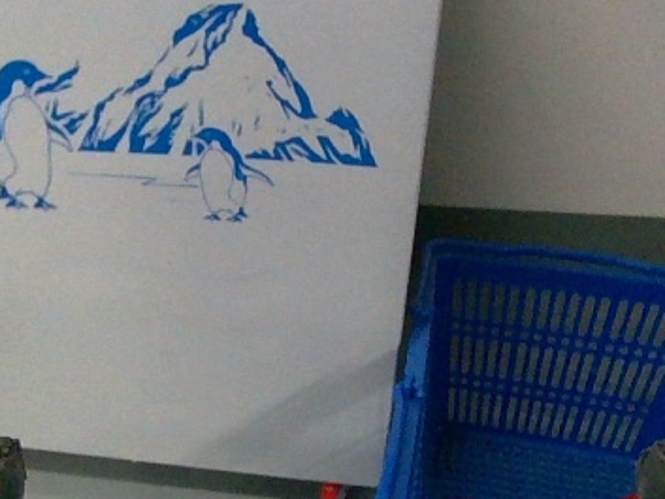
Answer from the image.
Report the depth value at the spot at 315,106.
Answer: 0.574 meters
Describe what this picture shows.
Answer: A white panel printed with blue penguins and an icy mountain stands beside an empty-looking blue plastic basket, with the gripper's tips just visible in the lower corners.
Which object, the blue basket at 567,402 or the spot at 323,17, has more distance to the camera?
Answer: the blue basket at 567,402
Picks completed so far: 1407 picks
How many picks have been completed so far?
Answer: 1407 picks
How far does the spot at 315,106 sit from the blue basket at 567,402?
Answer: 0.503 meters
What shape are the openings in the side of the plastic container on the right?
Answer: Most of them are narrow, elongated slots arranged in rows.
In this picture, how far from the camera is the spot at 564,347?
Answer: 0.850 meters
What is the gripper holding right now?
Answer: Nothing
